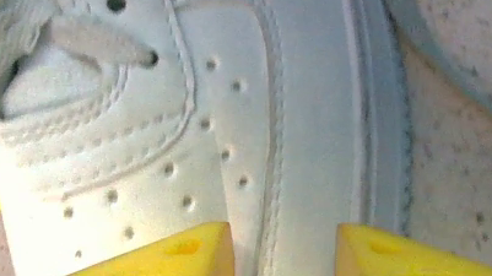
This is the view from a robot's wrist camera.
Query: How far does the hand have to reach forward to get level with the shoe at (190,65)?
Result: about 0.8 in
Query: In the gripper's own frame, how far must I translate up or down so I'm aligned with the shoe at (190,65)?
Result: up: 1.2 in
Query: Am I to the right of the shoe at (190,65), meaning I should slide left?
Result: yes
